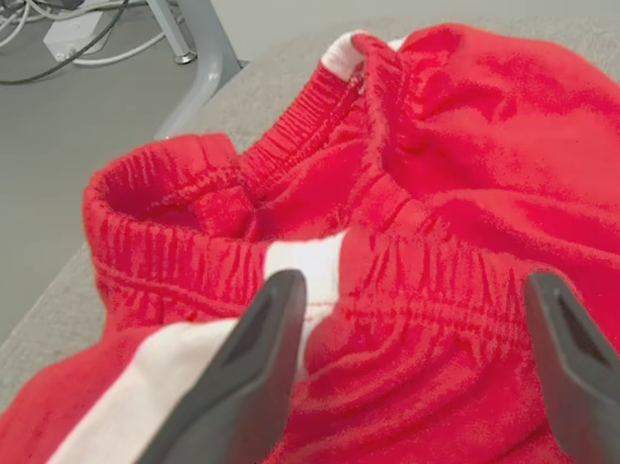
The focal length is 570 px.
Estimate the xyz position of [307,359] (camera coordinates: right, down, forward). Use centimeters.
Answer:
(0.0, 2.3, 10.2)

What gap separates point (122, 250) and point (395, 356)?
2.95 inches

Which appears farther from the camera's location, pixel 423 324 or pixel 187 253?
pixel 187 253

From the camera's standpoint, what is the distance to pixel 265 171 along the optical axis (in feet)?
0.563

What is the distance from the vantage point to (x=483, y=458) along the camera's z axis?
0.089m

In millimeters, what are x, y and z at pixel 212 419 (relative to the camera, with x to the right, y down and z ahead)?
(-12, 24, 76)

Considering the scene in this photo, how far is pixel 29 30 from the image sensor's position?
1229mm

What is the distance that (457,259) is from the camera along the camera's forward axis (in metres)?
0.105

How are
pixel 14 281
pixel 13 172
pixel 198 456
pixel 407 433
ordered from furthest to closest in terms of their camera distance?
pixel 13 172 > pixel 14 281 > pixel 407 433 > pixel 198 456

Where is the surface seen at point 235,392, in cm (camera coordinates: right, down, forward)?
(-1.0, 2.2, 8.0)

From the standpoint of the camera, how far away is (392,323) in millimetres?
99

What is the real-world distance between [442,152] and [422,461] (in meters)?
0.088

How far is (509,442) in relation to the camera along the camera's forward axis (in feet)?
0.291

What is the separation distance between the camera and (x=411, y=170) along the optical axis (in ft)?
0.505

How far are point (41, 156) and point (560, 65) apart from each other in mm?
938

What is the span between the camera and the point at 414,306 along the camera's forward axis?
0.099 meters

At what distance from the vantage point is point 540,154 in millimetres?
139

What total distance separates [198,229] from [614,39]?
166mm

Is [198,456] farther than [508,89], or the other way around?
[508,89]

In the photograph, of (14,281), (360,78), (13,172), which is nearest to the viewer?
(360,78)

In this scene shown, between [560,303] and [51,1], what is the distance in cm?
126.8

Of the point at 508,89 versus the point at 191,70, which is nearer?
the point at 508,89

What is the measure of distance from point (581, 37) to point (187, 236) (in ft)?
0.550
